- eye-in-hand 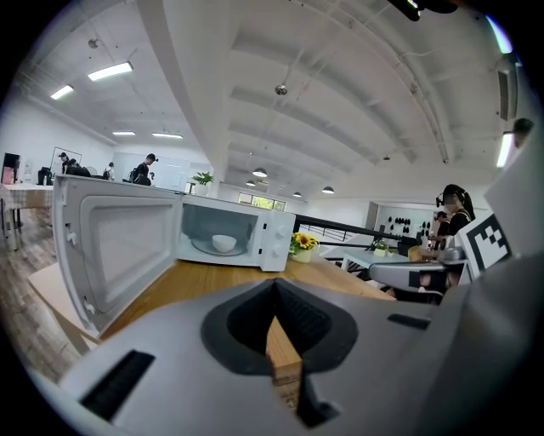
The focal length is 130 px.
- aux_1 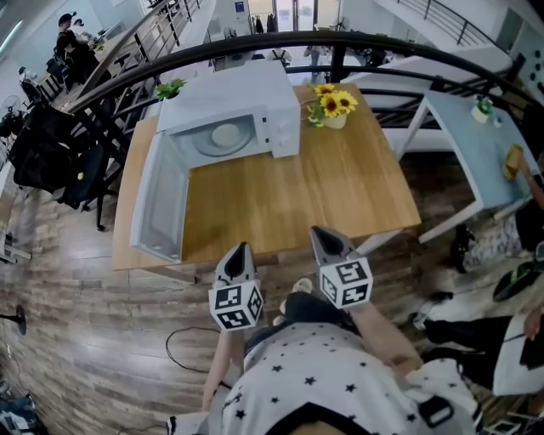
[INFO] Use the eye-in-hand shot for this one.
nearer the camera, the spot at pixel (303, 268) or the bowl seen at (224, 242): bowl seen at (224, 242)
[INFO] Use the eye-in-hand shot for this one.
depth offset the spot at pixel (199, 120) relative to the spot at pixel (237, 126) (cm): -172
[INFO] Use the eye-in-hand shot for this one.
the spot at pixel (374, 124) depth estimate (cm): 231
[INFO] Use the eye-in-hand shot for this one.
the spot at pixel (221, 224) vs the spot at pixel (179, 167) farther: spot at pixel (179, 167)
